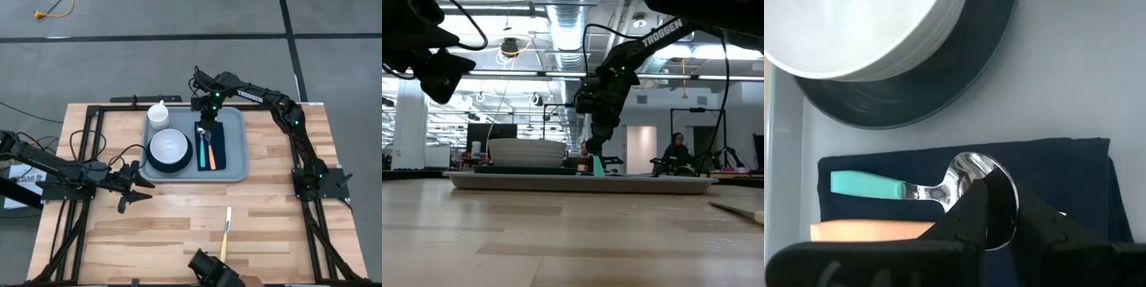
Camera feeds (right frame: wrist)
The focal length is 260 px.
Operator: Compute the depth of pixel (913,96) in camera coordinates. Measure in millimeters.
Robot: Roughly 196 mm from the viewpoint.
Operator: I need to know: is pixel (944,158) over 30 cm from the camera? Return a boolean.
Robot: false
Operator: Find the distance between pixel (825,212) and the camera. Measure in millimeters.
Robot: That's 229 mm.
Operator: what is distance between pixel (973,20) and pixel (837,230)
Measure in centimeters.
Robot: About 19.5 cm, straight-line.
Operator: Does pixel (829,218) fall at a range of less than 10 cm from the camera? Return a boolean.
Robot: false
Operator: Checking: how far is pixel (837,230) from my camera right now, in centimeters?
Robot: Its depth is about 21.3 cm.
